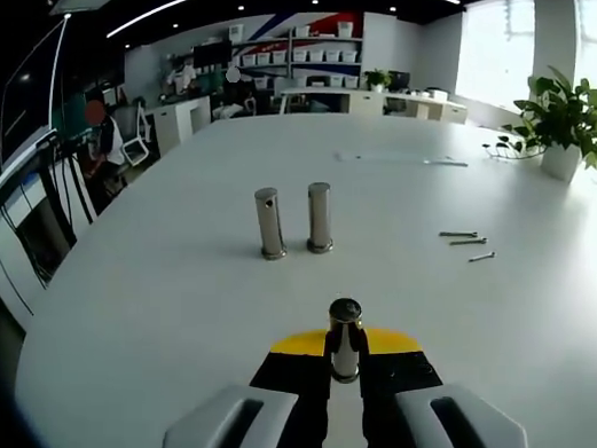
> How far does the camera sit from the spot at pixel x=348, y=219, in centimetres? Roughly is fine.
28
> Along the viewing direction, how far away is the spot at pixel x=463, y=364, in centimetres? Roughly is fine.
12
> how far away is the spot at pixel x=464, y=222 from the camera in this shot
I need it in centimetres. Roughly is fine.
26
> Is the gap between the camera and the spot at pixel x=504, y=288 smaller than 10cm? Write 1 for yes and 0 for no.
0
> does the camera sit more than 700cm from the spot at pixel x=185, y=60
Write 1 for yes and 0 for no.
0
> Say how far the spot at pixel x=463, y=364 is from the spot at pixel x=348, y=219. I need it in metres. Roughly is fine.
0.20
